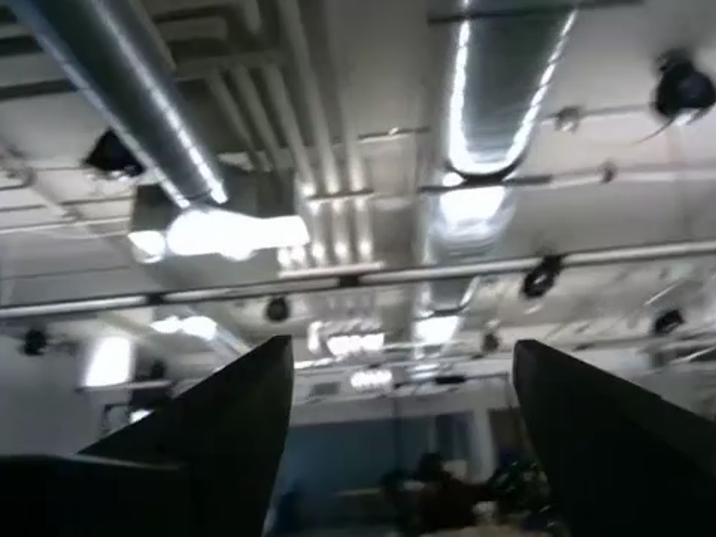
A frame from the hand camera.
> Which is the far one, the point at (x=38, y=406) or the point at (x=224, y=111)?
point at (x=38, y=406)
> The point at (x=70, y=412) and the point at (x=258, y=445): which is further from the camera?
point at (x=70, y=412)
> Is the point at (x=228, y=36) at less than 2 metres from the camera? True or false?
True
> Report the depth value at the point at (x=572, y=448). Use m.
0.08
